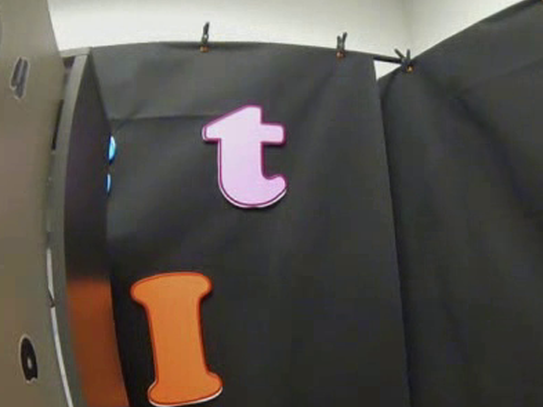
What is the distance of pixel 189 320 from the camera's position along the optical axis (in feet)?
3.12

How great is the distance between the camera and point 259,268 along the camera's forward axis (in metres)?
1.04

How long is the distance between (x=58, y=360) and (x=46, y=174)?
228 millimetres

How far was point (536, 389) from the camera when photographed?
62.8 cm

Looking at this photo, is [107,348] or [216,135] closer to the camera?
[107,348]

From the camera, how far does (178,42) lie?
47.66 inches

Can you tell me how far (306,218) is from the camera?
112.2 cm

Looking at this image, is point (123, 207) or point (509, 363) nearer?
point (509, 363)

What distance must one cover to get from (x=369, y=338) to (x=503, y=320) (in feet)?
1.23

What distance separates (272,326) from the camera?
39.36 inches

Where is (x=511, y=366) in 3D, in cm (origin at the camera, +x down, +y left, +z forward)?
(34.4, -46.0, 70.1)

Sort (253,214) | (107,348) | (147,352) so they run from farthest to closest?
1. (253,214)
2. (147,352)
3. (107,348)

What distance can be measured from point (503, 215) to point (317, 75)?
747 millimetres

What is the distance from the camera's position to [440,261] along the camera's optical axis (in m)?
1.04

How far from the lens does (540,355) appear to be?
0.64 meters

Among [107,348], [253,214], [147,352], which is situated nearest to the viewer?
[107,348]

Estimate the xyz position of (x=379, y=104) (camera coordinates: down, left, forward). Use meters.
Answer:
(-0.356, -0.306, 1.302)

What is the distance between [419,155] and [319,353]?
654 millimetres

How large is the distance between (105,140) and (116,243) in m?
0.31

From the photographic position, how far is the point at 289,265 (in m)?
1.06

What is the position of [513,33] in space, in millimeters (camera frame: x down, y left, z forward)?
(-508, -521, 885)

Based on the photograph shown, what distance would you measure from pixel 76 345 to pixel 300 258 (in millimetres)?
705

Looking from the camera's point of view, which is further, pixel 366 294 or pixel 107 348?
pixel 366 294
